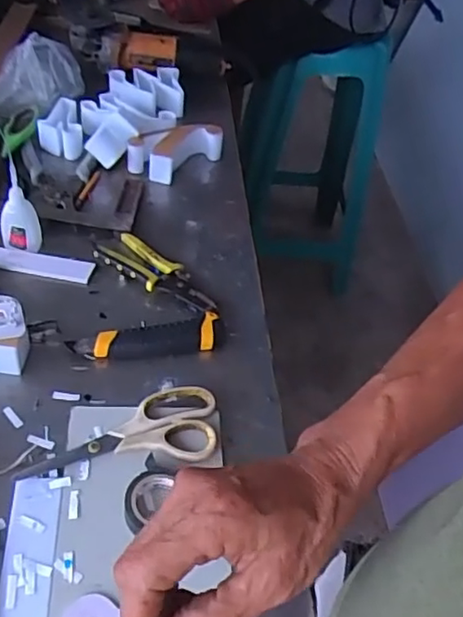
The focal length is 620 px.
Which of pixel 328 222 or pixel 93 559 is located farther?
pixel 328 222

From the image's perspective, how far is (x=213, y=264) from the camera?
743mm

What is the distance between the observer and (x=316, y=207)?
2.01 meters

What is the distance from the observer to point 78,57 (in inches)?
39.16

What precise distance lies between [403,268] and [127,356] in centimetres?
154.5

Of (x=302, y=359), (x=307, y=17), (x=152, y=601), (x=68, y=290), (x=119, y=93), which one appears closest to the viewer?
(x=152, y=601)

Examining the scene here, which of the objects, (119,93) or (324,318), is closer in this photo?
(119,93)

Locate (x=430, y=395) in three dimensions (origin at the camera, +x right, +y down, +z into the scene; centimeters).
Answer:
(11.0, 4.8, 35.0)

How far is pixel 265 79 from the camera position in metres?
1.44

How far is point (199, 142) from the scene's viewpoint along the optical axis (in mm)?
885

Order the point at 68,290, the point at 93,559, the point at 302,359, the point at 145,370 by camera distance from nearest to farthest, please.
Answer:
the point at 93,559, the point at 145,370, the point at 68,290, the point at 302,359

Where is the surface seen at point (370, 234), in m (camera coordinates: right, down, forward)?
(0.448, -0.241, 2.048)

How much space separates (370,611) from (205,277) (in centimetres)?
47.6

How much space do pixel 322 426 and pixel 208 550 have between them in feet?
0.36

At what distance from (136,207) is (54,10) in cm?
56.4

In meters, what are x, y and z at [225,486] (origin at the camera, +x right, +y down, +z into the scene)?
(-0.003, 0.083, 0.287)

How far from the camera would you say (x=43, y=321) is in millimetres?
643

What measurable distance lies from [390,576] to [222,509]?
89mm

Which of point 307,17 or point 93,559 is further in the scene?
point 307,17

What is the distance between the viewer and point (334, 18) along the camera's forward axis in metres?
1.34

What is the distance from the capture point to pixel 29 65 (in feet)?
2.91

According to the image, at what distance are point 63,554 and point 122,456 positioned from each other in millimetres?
96

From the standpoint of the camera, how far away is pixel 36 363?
607 millimetres
